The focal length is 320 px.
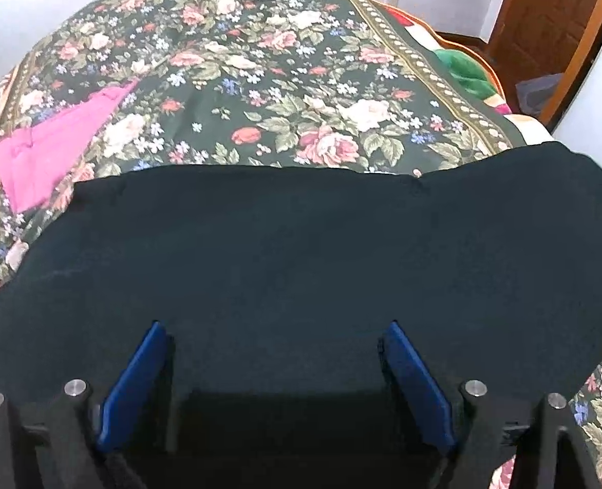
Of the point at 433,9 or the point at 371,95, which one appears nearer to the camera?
the point at 371,95

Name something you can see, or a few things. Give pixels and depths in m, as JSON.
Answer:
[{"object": "floral bedspread", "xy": [253, 78], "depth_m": 0.329}]

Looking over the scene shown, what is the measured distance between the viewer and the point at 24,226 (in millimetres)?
262

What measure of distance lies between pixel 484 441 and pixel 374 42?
50.7 cm

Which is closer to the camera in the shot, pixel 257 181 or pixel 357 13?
pixel 257 181

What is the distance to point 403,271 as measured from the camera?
16.1cm

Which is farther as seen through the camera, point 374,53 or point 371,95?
point 374,53

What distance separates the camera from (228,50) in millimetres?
378

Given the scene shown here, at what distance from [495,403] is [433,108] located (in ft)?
1.076

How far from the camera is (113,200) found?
0.197 metres

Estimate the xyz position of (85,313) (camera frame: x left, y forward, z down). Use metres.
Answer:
(0.114, 0.137, 0.037)

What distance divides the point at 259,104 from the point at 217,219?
188 mm

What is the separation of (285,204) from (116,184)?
0.428ft

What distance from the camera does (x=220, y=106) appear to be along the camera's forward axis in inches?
11.82

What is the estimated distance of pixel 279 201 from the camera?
19.4 centimetres

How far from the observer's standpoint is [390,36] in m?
0.412

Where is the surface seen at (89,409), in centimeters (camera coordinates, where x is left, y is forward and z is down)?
(5.4, 6.0, 4.3)

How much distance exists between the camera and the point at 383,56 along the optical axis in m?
0.381
